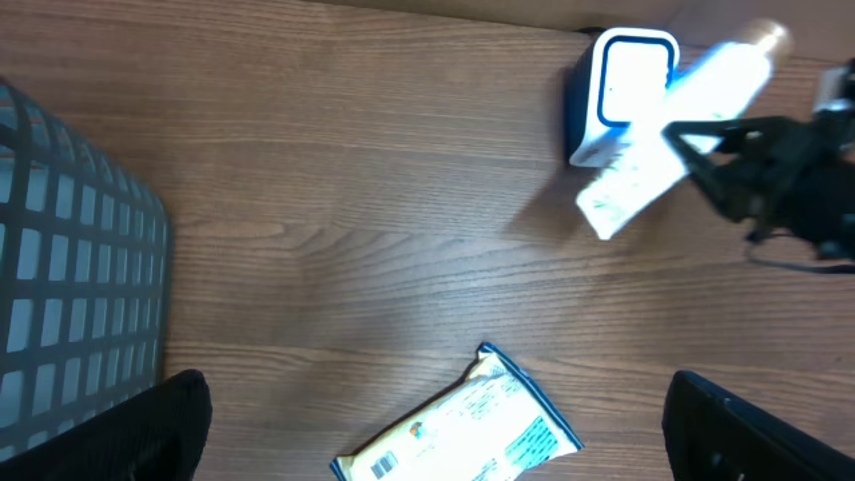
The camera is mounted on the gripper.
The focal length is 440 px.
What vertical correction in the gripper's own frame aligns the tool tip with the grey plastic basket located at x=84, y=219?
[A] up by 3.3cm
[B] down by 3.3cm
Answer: B
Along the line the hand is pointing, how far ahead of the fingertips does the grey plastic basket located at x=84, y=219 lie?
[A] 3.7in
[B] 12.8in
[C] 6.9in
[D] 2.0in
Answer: C
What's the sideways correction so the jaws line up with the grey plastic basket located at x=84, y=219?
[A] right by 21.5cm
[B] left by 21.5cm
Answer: B
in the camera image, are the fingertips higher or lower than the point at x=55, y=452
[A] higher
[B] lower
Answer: A
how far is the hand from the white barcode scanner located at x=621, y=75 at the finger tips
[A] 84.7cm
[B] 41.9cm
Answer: B
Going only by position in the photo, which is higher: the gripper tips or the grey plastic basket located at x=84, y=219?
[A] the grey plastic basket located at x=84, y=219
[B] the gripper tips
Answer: A
